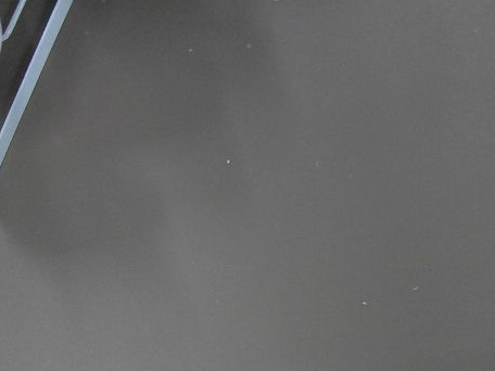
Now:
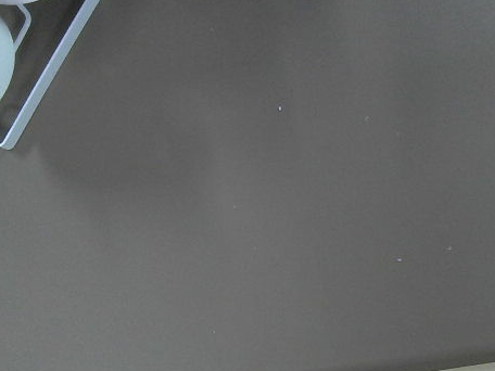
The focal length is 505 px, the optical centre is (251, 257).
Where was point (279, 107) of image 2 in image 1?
[227, 161]
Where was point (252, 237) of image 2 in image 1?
[213, 290]
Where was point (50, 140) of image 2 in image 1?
[10, 212]
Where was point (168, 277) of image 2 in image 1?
[136, 335]
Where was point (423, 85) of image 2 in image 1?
[374, 121]
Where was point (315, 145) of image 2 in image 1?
[267, 194]
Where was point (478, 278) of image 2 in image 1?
[448, 315]
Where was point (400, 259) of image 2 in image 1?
[364, 302]
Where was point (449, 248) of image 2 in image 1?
[416, 287]
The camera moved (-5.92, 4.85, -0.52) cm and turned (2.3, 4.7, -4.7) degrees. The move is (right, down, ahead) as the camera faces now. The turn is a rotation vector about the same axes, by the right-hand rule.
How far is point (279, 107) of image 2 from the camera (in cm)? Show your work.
Match in image 1: (227, 161)
Lens distortion: small
Without the rotation = (227, 161) rotated by (-2.3, -4.7, 4.7) degrees = (193, 178)
Shift in x = 193 - 279 = -86 px
Pixels from centre = 193 - 251 = -58 px
Depth = (focal length * move right - pixels from centre * move ahead) / shift = (505 * (-5.92) - (-58) * (-0.52)) / (-86) = (-2989.6 - 30.16) / (-86) = -3019.76 / (-86) = 35.1 cm
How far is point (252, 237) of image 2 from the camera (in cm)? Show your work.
Match in image 1: (213, 290)
Lens distortion: small
Without the rotation = (213, 290) rotated by (-2.3, -4.7, 4.7) degrees = (167, 306)
Shift in x = 167 - 252 = -85 px
Pixels from centre = 167 - 251 = -84 px
Depth = (focal length * move right - pixels from centre * move ahead) / shift = (505 * (-5.92) - (-84) * (-0.52)) / (-85) = (-2989.6 - 43.68) / (-85) = -3033.28 / (-85) = 35.7 cm
